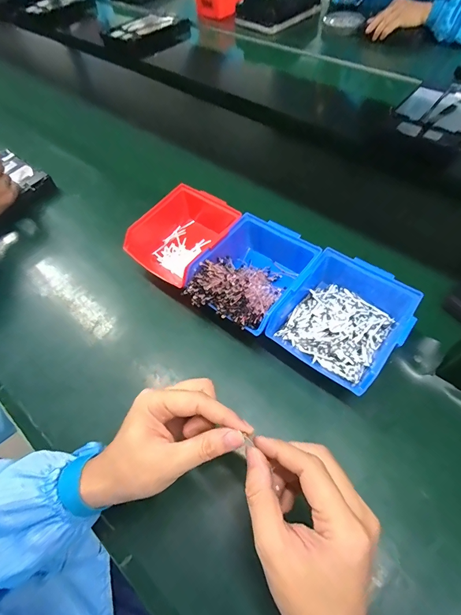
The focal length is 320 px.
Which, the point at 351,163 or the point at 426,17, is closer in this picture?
the point at 351,163

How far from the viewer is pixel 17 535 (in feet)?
0.857

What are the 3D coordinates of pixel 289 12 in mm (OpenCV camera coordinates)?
(172, -860, 941)

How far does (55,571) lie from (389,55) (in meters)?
1.284

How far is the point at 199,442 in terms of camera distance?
251 millimetres

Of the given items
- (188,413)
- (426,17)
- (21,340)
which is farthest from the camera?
(426,17)

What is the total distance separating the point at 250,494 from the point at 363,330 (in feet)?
0.784

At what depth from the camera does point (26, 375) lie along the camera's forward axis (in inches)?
16.27

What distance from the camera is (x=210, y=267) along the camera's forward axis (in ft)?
1.350

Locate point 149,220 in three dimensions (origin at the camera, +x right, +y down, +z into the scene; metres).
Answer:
(-0.117, -0.126, 0.465)

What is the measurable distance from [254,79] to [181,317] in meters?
1.030

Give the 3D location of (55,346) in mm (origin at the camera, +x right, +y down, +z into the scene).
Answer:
(-235, 52, 432)

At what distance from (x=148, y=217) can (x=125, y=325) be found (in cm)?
15.7

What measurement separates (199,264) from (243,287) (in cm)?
6.3

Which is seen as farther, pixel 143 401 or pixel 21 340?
pixel 21 340

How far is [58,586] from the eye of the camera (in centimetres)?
37.7

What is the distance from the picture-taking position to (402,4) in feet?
2.696

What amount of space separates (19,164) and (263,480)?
2.256ft

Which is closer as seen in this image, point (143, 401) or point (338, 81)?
point (143, 401)

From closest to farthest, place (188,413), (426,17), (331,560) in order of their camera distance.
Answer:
(331,560) < (188,413) < (426,17)

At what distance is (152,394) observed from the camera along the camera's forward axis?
0.263m

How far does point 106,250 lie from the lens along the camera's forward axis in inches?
19.41

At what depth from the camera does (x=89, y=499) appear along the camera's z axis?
0.842 feet
